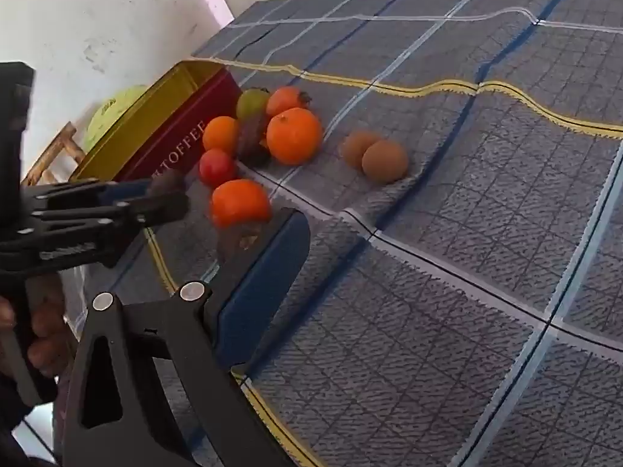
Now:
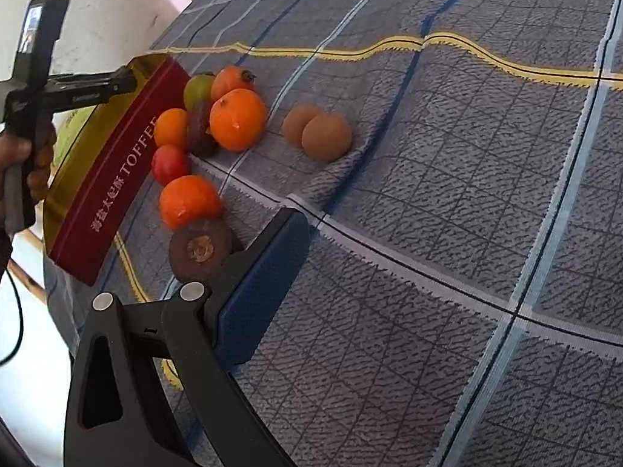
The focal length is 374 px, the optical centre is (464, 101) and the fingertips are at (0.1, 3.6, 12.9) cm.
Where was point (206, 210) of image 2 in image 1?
[259, 213]
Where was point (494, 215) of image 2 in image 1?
[536, 240]
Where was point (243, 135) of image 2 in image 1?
[299, 151]
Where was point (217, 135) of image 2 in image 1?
[273, 148]
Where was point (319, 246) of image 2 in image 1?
[371, 257]
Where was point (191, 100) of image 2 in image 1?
[245, 111]
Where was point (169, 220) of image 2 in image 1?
[220, 218]
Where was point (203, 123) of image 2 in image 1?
[258, 135]
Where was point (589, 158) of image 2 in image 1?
[618, 199]
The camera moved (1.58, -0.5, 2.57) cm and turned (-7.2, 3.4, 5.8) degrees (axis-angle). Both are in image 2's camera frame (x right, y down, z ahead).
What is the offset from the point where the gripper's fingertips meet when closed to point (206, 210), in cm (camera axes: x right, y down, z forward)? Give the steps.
Match in image 1: (259, 213)
Lens distortion: too large to triangulate
Depth by eye ≈ 16.0 cm
Right of the camera ≈ -13.9 cm
Down from the camera ≈ 5.9 cm
Offset = (right, down, depth) − fingertips = (-13.9, 5.9, 16.0) − (0.1, 3.6, 12.9) = (-14.0, 2.3, 3.1) cm
If I closed now, would that point be between the fingertips? no
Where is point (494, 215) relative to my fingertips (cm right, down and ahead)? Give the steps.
Match in image 1: (536, 240)
Lens distortion: too large to triangulate
Depth by eye ≈ 13.9 cm
Right of the camera ≈ 1.2 cm
Down from the camera ≈ 4.4 cm
Offset = (right, down, depth) − fingertips = (1.2, 4.4, 13.9) − (0.1, 3.6, 12.9) = (1.1, 0.8, 1.0) cm
If I closed now, would that point be between the fingertips? maybe
